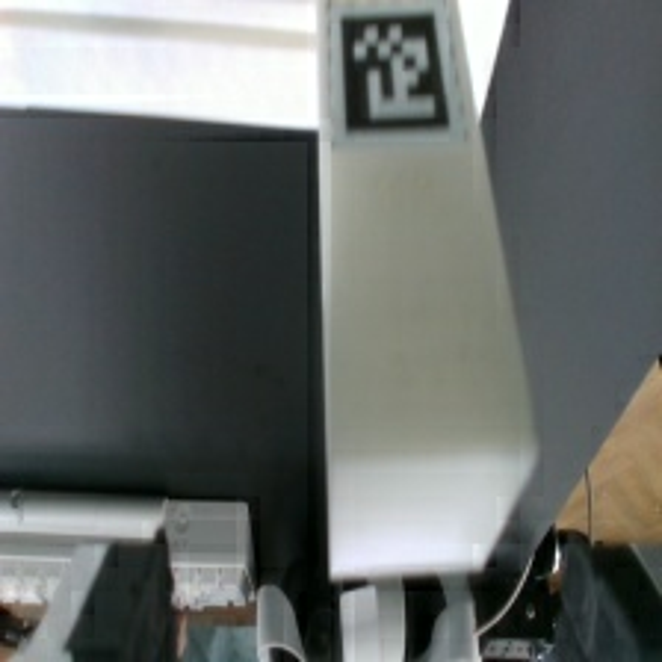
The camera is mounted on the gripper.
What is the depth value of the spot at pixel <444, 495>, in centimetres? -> 7.4 centimetres
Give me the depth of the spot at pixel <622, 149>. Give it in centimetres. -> 22.5 centimetres
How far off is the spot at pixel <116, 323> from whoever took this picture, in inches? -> 11.4 inches
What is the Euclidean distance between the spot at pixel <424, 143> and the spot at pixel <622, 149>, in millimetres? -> 184 millimetres
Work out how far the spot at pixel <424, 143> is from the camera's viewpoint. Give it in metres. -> 0.089 metres
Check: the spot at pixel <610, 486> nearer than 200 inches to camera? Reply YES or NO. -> YES
